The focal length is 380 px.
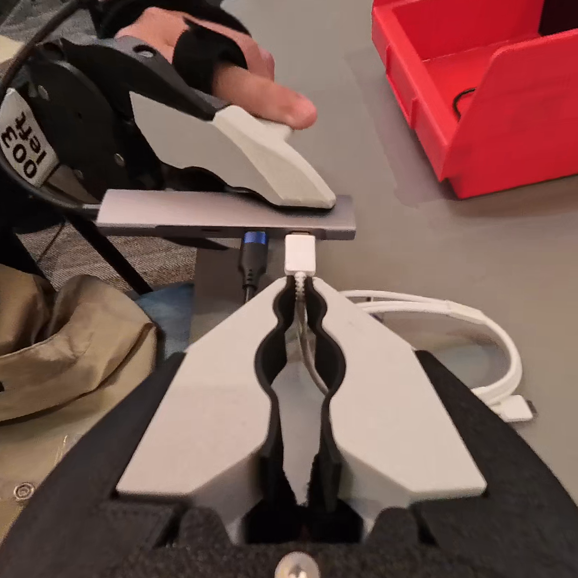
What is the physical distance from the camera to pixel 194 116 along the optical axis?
0.15 m

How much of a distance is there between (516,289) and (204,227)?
0.18 metres

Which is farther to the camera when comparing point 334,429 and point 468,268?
point 468,268

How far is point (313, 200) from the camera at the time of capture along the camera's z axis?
0.16 m

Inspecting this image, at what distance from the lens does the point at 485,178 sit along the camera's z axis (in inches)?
9.88

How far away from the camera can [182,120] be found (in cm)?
15.8

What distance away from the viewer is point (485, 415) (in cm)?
7.4

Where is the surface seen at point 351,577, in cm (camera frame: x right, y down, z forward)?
(0.8, 3.8, 4.6)

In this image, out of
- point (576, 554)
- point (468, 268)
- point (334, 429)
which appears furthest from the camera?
point (468, 268)

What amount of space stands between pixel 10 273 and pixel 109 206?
0.23 meters

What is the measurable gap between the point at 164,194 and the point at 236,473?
0.423 ft

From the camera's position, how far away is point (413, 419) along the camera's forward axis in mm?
74

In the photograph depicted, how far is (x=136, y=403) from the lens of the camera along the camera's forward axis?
8.0cm

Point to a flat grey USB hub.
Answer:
(195, 210)

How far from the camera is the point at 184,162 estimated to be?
0.17 metres

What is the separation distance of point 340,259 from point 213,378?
0.611 ft

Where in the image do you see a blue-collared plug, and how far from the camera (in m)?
(254, 252), 0.152 m

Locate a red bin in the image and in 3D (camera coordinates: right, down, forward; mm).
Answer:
(560, 120), at (156, -95, 218)

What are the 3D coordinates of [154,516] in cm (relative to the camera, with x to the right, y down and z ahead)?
(-2.1, 3.7, 5.8)
